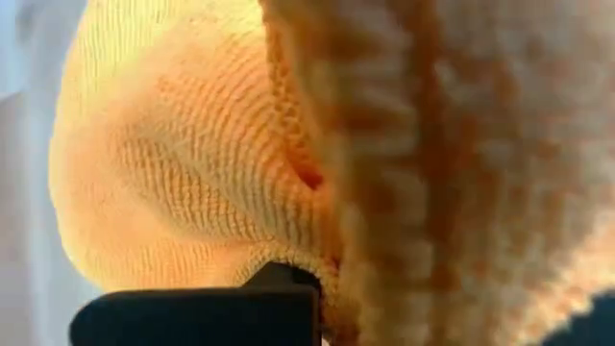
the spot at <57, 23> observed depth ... 181mm
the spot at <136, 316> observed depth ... 36mm
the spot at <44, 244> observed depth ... 165mm
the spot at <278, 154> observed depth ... 78mm
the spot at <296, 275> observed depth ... 64mm
